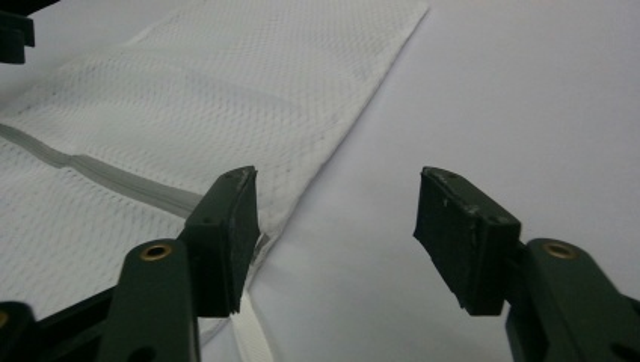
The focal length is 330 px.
Operator: So how far away from us is the zipper at column 106, row 172 in this picture? Round it. Write numbers in words.
Robot: Twenty-two centimetres
Operator: Of the point at column 263, row 282 and the point at column 53, row 236, which sits deeper in the scene?
Robot: The point at column 53, row 236
Operator: how far away is the point at column 49, row 157 from the camera in this shot
Round it. Write numbers in words.
Robot: Twenty-five centimetres
Operator: Say which is more distant from the camera: the point at column 379, row 282 or the point at column 292, row 139.
Robot: The point at column 292, row 139
